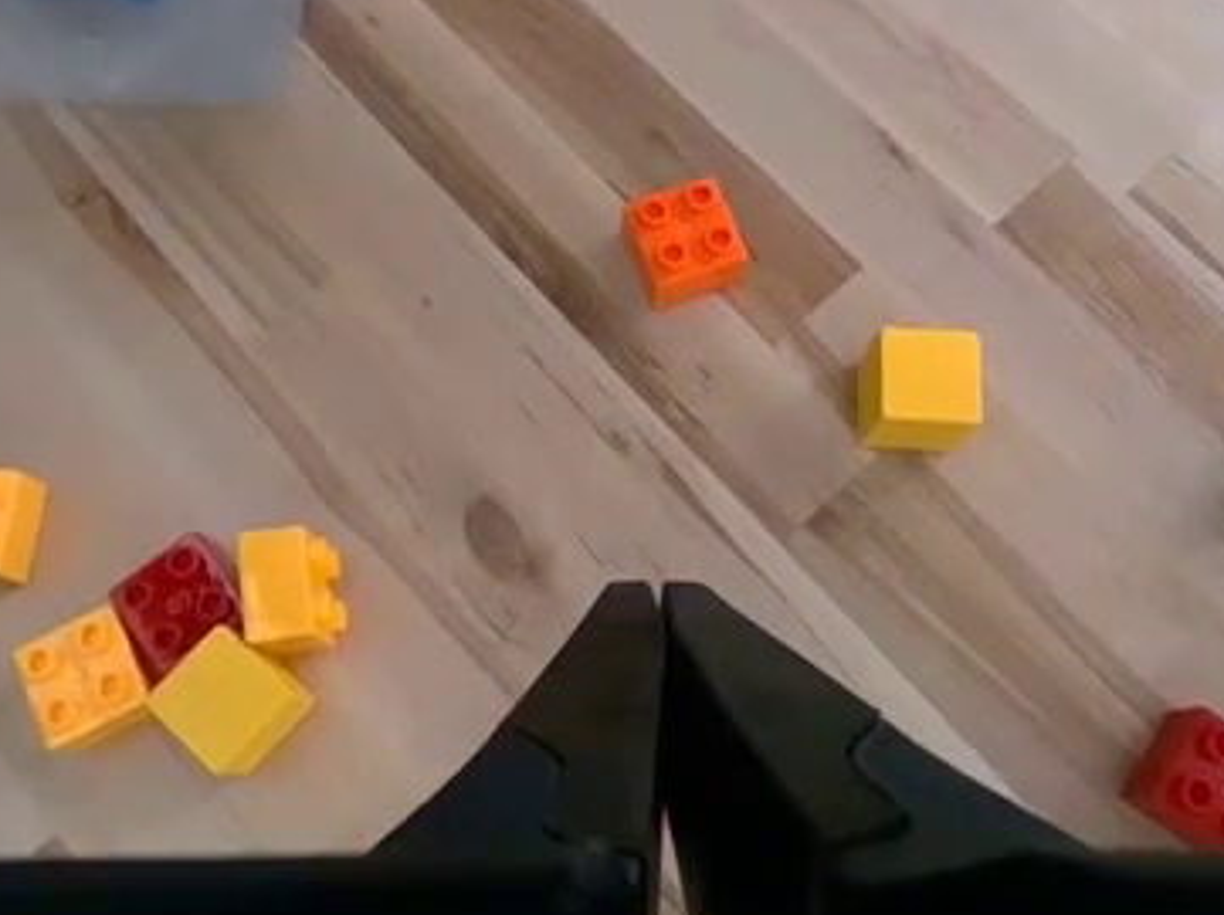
Of the two, the small red block seen at (1208,787) and the small orange four-stud plastic block seen at (683,228), the one nearest the camera is the small red block.
The depth at the yellow cube seen at (923,415) is 13 inches.
